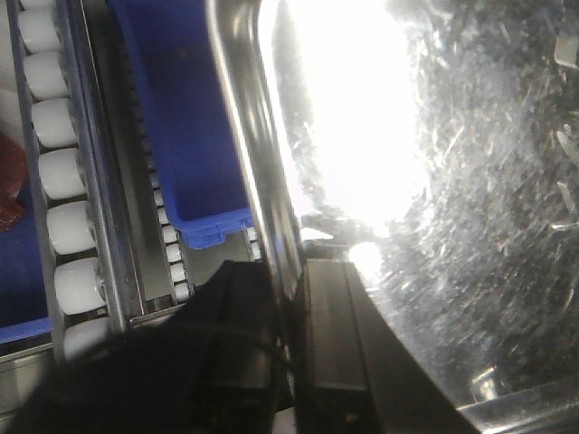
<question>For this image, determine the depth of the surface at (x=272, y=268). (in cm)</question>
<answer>About 11 cm</answer>
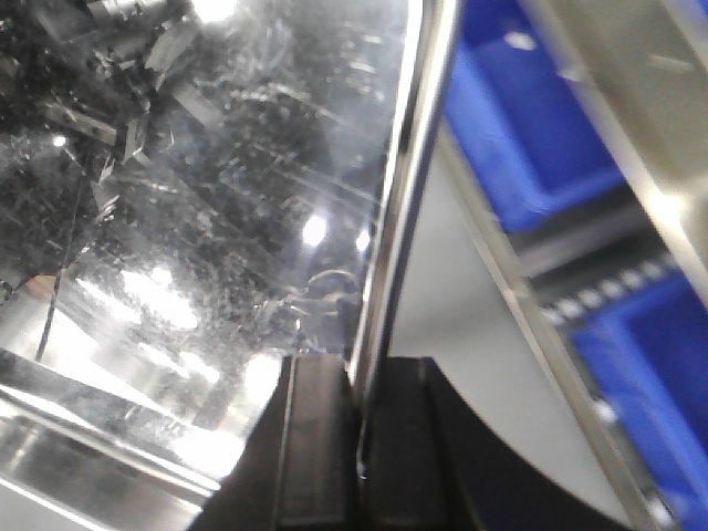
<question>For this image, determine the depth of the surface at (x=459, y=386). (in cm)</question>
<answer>About 104 cm</answer>
